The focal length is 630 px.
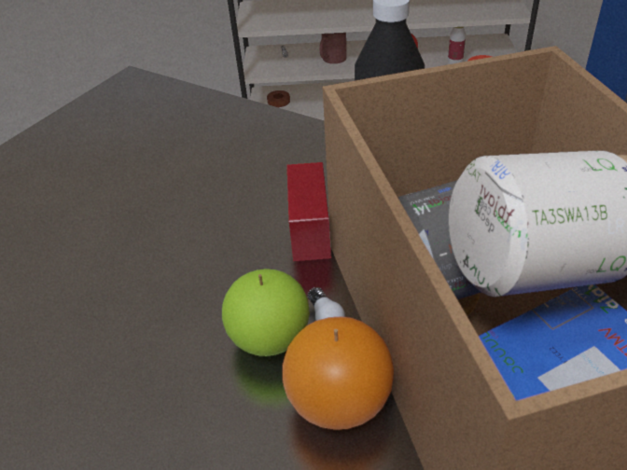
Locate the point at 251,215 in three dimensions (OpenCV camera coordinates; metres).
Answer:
(-0.062, -0.019, 0.639)

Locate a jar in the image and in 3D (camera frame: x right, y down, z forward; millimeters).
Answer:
(556, 220), at (127, -8, 325)

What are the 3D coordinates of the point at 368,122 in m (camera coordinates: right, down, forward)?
(0.044, -0.090, 0.507)

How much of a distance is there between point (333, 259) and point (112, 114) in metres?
0.383

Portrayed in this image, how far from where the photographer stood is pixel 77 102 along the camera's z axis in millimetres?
824

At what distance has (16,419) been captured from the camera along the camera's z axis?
1.580 feet

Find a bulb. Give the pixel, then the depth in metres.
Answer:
[324,305], 0.515 metres

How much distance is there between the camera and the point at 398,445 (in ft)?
1.461

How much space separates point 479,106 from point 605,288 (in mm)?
182

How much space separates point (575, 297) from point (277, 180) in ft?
1.122

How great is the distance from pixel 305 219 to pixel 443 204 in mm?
166

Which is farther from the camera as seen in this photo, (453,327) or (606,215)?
(606,215)

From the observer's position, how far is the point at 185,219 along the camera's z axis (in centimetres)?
64.1

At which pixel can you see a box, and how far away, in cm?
[308,212], 56.1 cm

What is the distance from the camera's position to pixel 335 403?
41.4 centimetres

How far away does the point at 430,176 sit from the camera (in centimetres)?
56.3

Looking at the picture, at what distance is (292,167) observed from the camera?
61.1 cm

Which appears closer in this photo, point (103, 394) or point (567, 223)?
point (567, 223)

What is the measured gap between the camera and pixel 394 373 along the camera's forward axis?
0.456 m

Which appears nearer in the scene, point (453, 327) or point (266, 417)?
point (453, 327)
